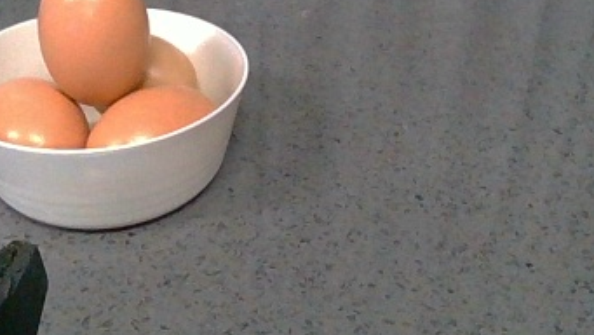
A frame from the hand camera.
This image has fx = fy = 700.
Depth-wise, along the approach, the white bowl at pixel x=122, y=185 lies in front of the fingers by 12.0 cm.
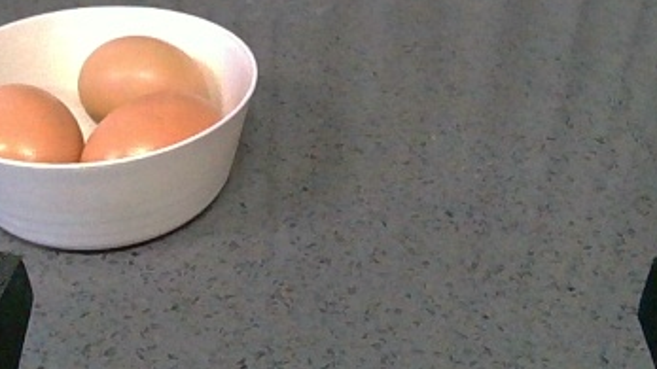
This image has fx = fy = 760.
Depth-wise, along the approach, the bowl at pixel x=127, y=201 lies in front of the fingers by 11.7 cm.
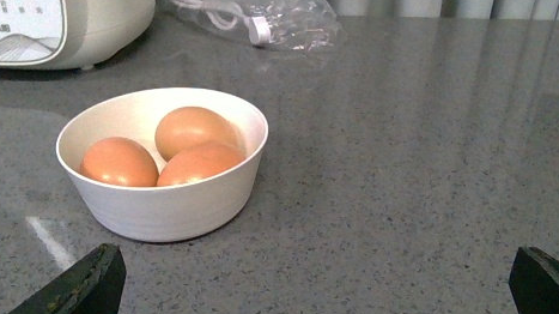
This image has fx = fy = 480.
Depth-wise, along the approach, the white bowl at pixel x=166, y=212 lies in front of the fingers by 11.5 cm.
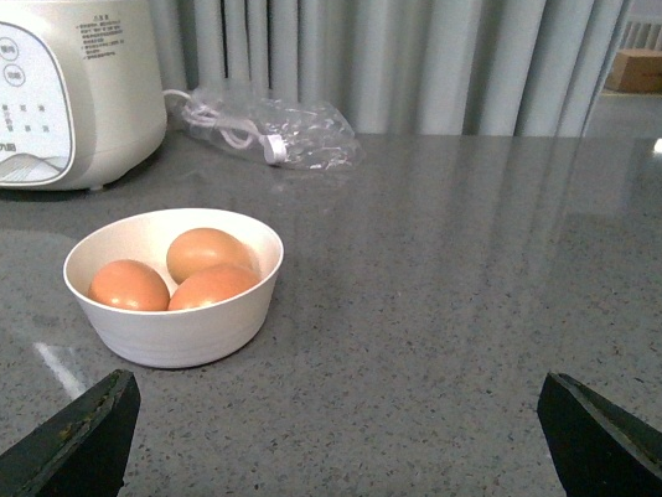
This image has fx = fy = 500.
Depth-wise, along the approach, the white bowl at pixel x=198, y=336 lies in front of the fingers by 11.8 cm.
